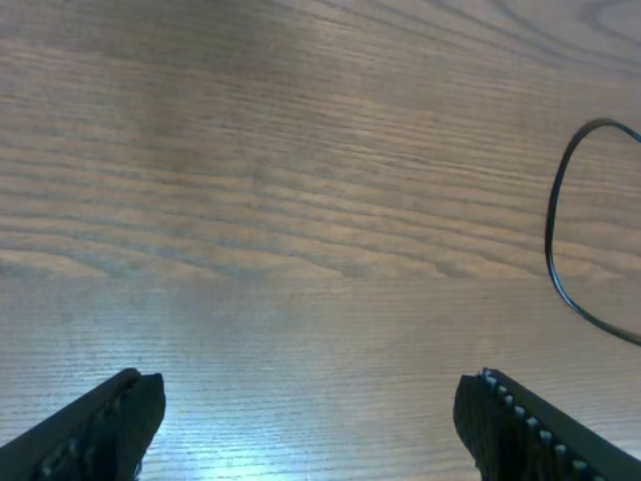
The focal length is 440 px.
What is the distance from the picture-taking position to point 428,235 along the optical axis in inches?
13.66

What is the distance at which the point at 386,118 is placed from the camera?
0.34m

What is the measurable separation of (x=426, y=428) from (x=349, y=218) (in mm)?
177

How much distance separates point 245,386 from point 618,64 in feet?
1.47

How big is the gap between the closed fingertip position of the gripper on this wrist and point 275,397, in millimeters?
226

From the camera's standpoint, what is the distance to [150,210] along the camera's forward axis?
0.28 m

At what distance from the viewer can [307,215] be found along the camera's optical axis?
316 millimetres

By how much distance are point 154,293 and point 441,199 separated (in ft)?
0.75

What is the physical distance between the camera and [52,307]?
263 millimetres

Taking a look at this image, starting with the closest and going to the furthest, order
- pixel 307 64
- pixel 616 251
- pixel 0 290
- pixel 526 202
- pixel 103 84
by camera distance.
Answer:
1. pixel 0 290
2. pixel 103 84
3. pixel 307 64
4. pixel 526 202
5. pixel 616 251

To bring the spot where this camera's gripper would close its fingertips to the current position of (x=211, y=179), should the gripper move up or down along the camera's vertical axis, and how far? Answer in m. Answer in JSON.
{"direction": "up", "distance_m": 0.075}

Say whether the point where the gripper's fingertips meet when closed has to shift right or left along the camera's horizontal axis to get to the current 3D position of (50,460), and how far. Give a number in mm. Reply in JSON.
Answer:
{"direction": "left", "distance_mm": 36}

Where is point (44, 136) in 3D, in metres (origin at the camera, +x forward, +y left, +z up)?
(0.264, 0.171, 0.064)

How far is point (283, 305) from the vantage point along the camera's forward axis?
30.9 cm

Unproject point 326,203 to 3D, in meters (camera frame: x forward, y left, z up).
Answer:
(0.321, -0.004, 0.027)

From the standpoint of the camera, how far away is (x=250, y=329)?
0.988 ft

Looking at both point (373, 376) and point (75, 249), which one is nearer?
point (75, 249)

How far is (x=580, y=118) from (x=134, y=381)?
0.44 m

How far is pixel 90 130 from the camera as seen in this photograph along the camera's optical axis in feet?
0.89

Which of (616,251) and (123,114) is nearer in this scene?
(123,114)

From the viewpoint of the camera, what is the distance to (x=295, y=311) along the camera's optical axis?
12.27 inches

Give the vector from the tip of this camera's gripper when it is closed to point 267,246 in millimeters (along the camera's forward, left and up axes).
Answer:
(211, 35, 30)

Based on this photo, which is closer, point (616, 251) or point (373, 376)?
point (373, 376)

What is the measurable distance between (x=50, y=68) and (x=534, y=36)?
386 millimetres

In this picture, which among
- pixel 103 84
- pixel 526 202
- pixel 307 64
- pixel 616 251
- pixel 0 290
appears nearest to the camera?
pixel 0 290

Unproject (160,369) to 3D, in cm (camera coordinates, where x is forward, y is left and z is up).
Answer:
(28.2, 10.5, -8.5)

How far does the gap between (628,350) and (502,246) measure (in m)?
0.18
